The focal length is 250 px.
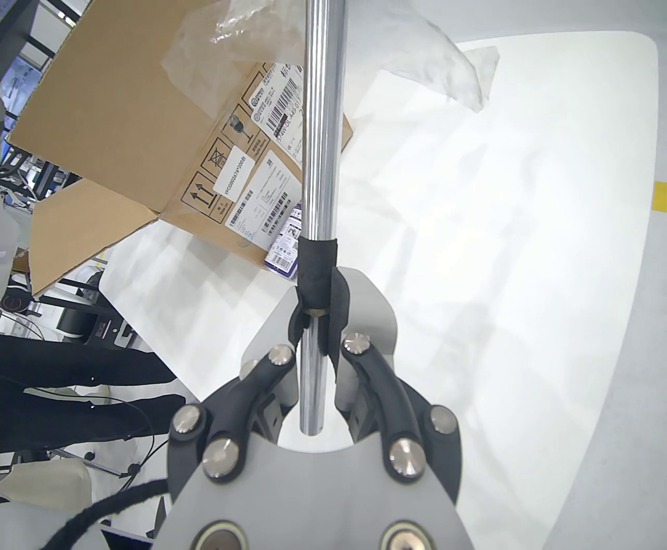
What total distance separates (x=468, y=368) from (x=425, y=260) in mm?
109

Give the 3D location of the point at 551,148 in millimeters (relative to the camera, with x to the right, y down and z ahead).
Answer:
(223, -129, 228)

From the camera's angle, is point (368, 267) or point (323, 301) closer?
point (323, 301)

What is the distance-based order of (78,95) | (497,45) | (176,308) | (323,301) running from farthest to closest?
1. (176,308)
2. (497,45)
3. (78,95)
4. (323,301)

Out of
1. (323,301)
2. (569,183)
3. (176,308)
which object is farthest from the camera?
(176,308)

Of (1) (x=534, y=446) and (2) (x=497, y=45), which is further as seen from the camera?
(2) (x=497, y=45)

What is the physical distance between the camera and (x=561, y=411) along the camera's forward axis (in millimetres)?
179

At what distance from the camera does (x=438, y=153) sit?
0.943 feet

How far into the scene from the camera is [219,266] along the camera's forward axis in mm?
433

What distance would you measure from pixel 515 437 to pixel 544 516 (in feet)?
0.179

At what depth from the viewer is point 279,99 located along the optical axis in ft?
0.896

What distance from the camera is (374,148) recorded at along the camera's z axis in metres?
0.337

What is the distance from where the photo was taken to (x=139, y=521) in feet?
3.717

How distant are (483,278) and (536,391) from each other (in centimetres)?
9.9

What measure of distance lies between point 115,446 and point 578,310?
202.3 centimetres

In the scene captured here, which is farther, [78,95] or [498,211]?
[498,211]

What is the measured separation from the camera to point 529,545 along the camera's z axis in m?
0.164

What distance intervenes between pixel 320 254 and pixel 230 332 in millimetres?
316

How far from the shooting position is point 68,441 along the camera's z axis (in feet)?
2.240

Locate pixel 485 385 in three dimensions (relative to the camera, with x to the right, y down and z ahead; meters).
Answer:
(0.135, 0.091, 0.209)

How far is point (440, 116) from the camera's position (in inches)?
11.75

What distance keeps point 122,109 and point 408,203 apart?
0.913ft

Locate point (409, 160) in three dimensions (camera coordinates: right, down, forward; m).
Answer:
(0.104, -0.147, 0.305)
